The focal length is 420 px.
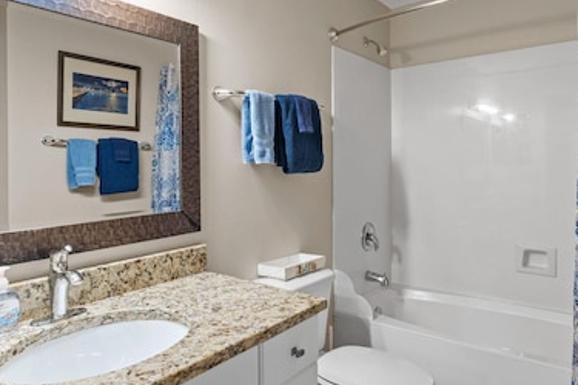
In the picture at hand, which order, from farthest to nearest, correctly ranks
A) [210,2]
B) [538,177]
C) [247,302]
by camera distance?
[538,177], [210,2], [247,302]

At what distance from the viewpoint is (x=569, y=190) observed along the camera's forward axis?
2.38 metres

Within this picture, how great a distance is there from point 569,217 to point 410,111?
1.15 metres

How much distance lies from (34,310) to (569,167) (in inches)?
103

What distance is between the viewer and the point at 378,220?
284 centimetres

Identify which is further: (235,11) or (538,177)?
(538,177)

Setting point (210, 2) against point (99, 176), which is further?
point (210, 2)

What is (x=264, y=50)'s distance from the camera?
190cm

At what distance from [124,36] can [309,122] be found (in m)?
0.84

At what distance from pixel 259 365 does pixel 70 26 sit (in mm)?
1118

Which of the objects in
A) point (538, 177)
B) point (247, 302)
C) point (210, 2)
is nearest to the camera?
point (247, 302)

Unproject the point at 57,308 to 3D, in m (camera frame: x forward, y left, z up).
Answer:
(1.13, 0.61, -0.30)

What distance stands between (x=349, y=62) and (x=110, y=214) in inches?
67.4

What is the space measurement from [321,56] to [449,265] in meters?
1.61

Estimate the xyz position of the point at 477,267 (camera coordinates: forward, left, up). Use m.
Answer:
(2.70, -1.20, -0.47)

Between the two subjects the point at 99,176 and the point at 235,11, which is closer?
the point at 99,176

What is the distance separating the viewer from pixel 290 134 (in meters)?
1.84

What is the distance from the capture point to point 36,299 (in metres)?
1.15

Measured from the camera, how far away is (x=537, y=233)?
250cm

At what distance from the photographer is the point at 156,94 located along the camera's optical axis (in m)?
1.47

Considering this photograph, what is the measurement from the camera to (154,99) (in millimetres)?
1467

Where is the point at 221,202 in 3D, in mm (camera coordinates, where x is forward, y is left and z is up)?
(1734, 278, -35)

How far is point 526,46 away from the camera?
2.46 m
